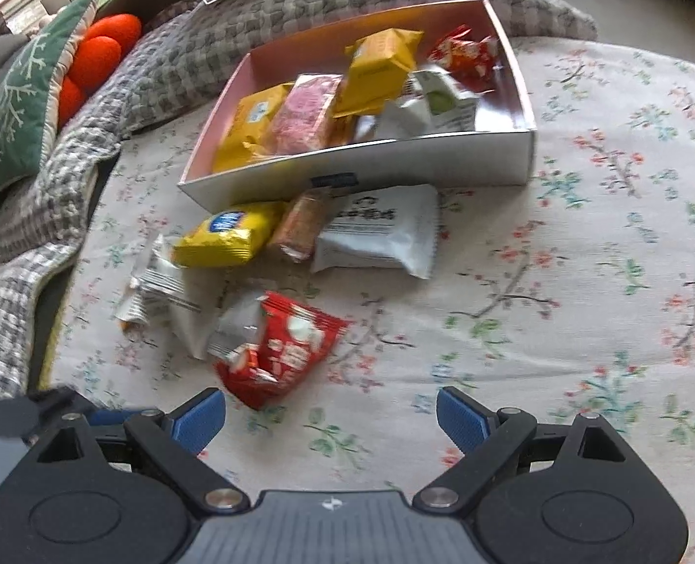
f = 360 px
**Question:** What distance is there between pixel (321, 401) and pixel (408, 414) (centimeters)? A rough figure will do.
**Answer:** 5 cm.

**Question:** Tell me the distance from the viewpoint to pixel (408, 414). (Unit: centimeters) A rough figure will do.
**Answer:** 17 cm.

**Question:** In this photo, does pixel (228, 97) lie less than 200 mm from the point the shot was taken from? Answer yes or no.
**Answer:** No.

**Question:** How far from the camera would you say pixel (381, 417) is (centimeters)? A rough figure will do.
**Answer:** 18 cm.

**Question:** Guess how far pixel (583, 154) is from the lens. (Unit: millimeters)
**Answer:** 198 mm.

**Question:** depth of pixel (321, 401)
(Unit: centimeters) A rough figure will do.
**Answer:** 20 cm.

